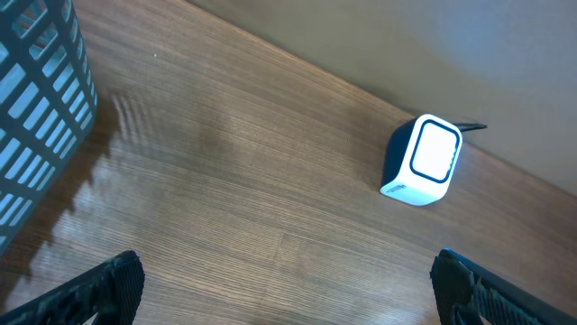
Work out how far left or right the scanner seen at x=424, y=161 is from the claw. -> 197 millimetres right.
How far is the blue slatted basket seen at x=41, y=100 laterally from where the fingertips are? -> Roughly 188 millimetres left for the blue slatted basket seen at x=41, y=100.
To get the blue slatted basket seen at x=41, y=100 straight ahead of the gripper, up or down in its camera view? -> It has to go up to point at the blue slatted basket seen at x=41, y=100.
find the forward offset of the blue slatted basket seen at x=41, y=100 from the fingertips along the tool axis -> The blue slatted basket seen at x=41, y=100 is 148 millimetres ahead.
